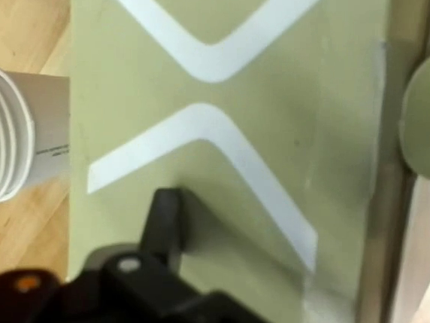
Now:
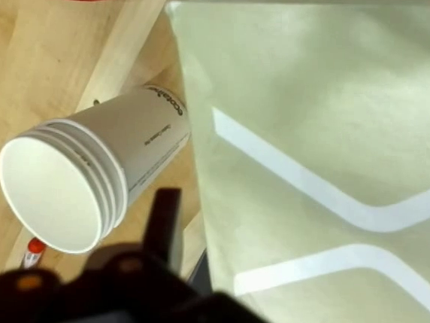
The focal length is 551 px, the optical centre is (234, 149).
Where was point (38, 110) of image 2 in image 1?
out of view
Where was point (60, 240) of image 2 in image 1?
out of view
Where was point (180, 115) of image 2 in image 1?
hidden
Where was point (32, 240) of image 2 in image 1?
out of view
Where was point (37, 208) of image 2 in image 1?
out of view
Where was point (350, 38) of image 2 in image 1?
out of view
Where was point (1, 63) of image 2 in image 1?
out of view
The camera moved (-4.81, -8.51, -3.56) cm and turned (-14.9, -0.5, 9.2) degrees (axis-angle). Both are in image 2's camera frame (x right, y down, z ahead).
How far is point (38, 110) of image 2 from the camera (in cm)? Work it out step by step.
In image 1: out of view, so can't triangulate
Depth by eye ≈ 47.8 cm
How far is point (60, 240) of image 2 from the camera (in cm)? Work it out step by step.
In image 1: out of view, so can't triangulate
Depth by eye ≈ 34.3 cm
